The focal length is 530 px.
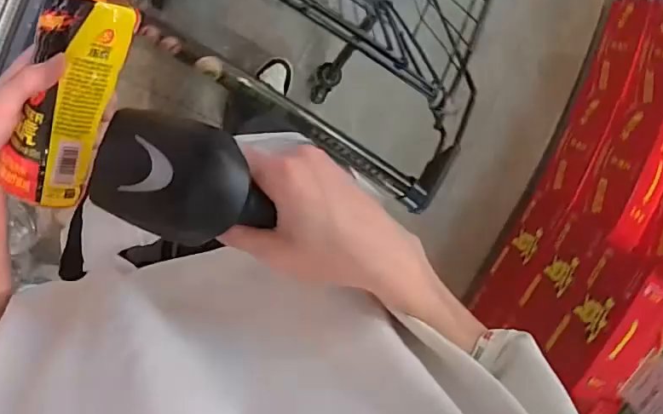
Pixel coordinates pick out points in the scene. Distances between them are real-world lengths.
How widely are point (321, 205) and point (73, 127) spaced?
17.4 centimetres

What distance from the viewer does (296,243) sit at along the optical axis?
31.4 cm

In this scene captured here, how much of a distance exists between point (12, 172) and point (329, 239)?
8.62 inches

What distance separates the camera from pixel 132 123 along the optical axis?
290 millimetres

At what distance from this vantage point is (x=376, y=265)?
0.320 m

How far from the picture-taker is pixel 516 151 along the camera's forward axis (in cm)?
161.0

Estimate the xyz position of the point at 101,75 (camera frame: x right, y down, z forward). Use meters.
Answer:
(-0.149, -0.087, 0.312)

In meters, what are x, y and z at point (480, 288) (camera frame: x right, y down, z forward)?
(0.488, 0.257, 1.626)

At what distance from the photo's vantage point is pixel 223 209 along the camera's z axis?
29.0 centimetres

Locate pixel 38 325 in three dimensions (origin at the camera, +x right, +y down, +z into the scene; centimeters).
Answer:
(-20.6, 9.1, 33.0)

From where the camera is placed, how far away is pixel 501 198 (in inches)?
64.46

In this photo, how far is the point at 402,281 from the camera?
1.085 ft

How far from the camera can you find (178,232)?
0.292 m

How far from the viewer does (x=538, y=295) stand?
1.391 m
